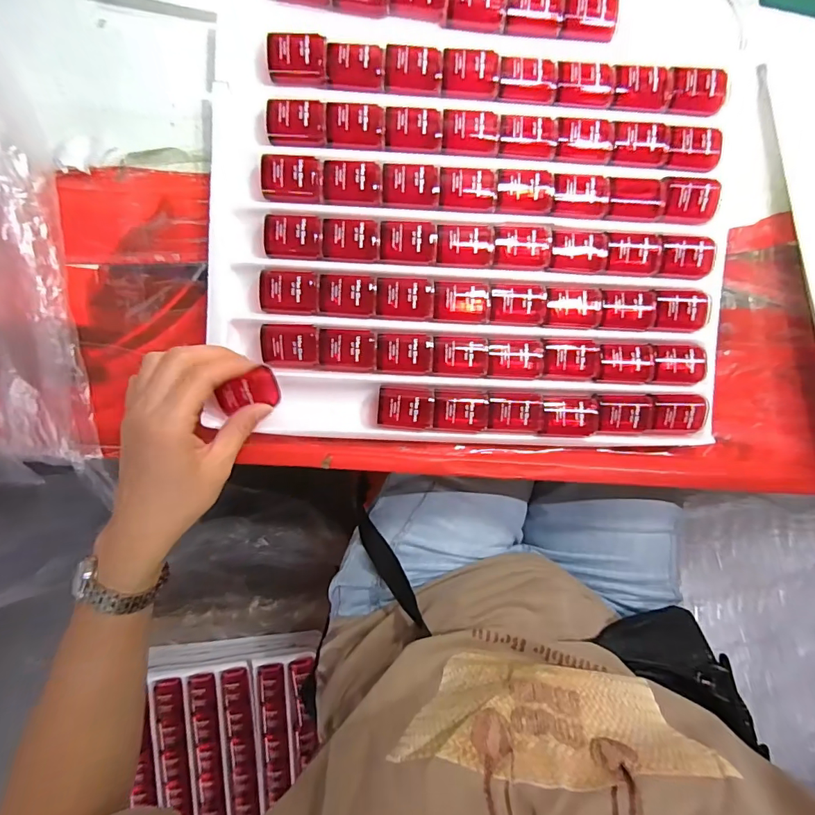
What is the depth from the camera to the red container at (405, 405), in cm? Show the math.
Edge pixels: (377, 407), (434, 407)
Physical size across the line of sight ≈ 4.4 cm
Size in the image = 434 − 377 = 57 px
Focal length ≈ 440 px
Depth = focal length × physical size / size in the image = 440 × 4.4 / 57 = 34.0 cm
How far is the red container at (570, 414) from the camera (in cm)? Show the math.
Edge pixels: (543, 417), (599, 417)
Physical size across the line of sight ≈ 4.4 cm
Size in the image = 599 − 543 = 56 px
Depth = focal length × physical size / size in the image = 440 × 4.4 / 56 = 34.6 cm
